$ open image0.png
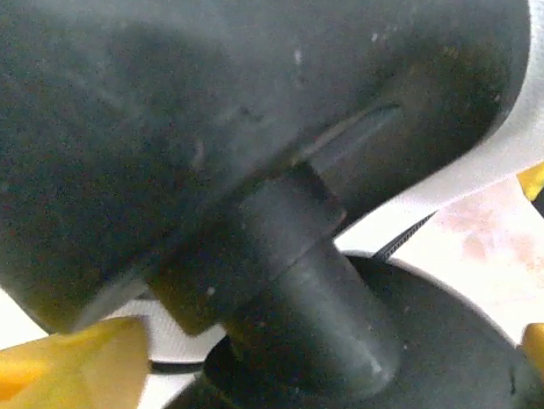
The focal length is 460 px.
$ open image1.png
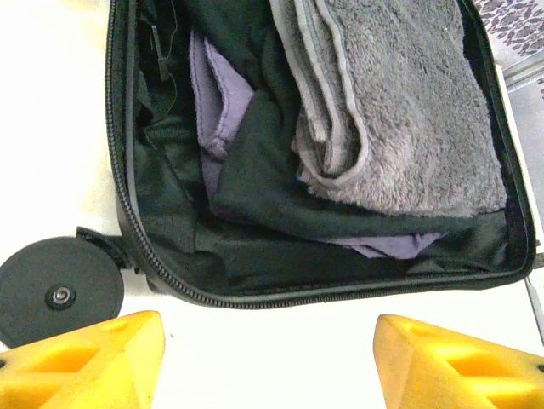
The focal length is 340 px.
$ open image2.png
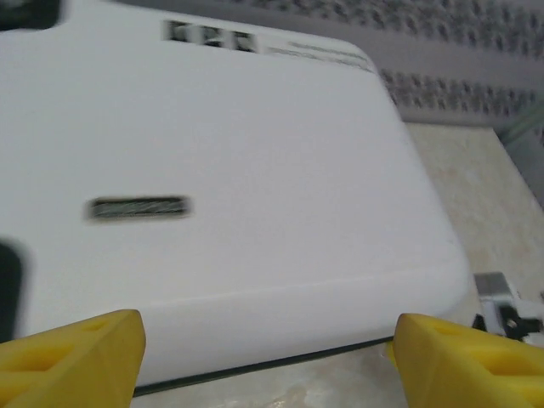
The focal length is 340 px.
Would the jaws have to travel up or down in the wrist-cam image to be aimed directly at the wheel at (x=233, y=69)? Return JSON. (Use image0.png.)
{"result": "up"}

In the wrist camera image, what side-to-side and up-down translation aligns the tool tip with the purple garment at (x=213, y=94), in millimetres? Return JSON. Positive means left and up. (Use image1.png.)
{"left_mm": 37, "up_mm": 42}

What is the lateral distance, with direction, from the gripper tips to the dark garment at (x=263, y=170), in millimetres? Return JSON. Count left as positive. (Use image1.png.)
{"left_mm": 3}

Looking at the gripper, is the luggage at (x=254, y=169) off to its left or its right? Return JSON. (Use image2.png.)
{"result": "left"}

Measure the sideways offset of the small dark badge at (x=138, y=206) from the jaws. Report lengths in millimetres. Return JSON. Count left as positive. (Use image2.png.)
{"left_mm": 76}

